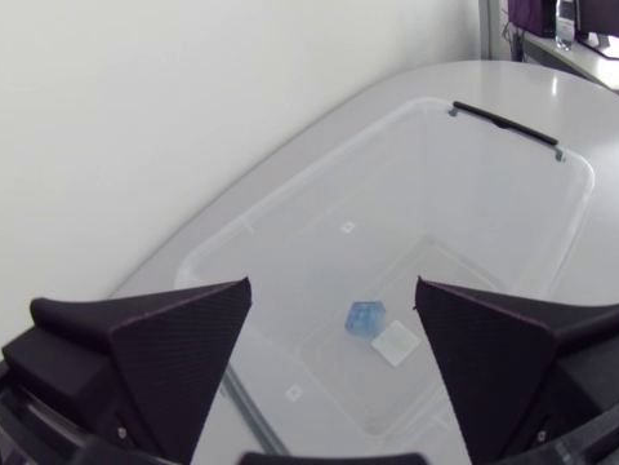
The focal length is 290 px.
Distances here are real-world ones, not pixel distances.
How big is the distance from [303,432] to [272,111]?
0.551 meters

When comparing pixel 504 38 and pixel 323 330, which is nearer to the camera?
pixel 323 330

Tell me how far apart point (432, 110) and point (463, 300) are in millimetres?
235

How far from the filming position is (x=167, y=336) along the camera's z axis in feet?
0.194

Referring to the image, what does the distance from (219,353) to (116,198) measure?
0.466 m

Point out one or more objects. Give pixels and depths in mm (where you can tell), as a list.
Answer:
- light-blue brick (365,317): 289 mm
- container (317,175)

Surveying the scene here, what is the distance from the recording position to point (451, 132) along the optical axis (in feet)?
0.804

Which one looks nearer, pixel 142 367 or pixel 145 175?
pixel 142 367

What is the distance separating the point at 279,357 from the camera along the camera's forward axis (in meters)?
0.315

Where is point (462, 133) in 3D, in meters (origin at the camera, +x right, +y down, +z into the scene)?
(0.143, -0.091, 0.236)

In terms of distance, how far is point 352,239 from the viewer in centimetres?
31.8

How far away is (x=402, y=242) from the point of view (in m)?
0.346

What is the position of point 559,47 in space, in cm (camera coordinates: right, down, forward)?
(95.4, -70.0, 63.7)

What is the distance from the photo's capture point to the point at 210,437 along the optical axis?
26.8 cm

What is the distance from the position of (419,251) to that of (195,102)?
0.431 metres

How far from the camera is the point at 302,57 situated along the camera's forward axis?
53.8 cm

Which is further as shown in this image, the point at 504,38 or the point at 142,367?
the point at 504,38

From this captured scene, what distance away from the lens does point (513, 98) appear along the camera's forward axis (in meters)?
0.496
